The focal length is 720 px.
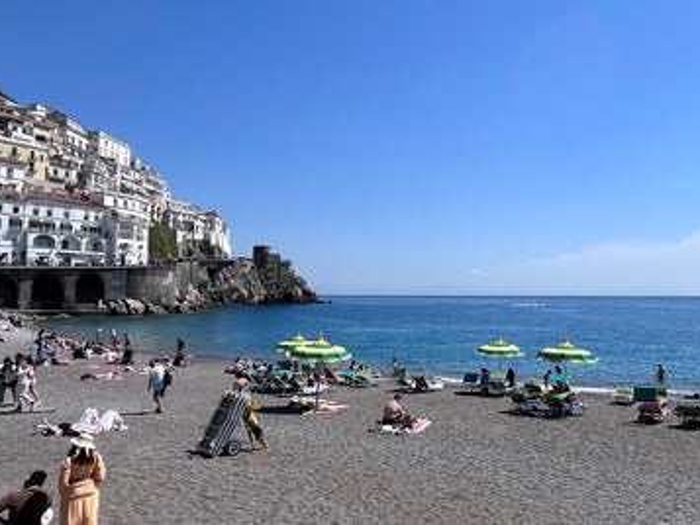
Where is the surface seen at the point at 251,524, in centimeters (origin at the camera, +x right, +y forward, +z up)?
(-129, 1010, -356)

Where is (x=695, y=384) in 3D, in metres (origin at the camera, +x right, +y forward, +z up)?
(17.65, 34.93, -6.30)

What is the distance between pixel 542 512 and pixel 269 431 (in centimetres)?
852

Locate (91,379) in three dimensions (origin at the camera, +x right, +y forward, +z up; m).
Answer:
(-9.75, 29.39, -4.48)

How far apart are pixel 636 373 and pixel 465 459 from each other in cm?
2994

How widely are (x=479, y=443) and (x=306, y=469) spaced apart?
485 centimetres

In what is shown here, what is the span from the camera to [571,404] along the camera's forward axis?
69.5 ft

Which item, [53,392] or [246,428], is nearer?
[246,428]

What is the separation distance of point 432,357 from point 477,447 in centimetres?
3620

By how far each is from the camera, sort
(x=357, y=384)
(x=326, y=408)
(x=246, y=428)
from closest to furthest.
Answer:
(x=246, y=428), (x=326, y=408), (x=357, y=384)

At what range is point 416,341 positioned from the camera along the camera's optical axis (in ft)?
224

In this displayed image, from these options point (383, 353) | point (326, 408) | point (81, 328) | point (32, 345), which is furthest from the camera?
point (81, 328)

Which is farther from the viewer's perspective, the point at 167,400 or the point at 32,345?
the point at 32,345

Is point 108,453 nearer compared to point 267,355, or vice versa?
point 108,453

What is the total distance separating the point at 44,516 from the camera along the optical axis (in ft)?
23.9

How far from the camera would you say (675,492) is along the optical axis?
1190cm

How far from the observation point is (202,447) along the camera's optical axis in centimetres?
1454

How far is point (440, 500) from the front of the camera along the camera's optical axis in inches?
451

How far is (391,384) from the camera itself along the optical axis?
2943 cm

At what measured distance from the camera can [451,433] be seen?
17986 millimetres

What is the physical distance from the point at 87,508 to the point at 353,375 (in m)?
21.9

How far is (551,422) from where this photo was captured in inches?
787

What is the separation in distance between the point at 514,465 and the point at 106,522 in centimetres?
763
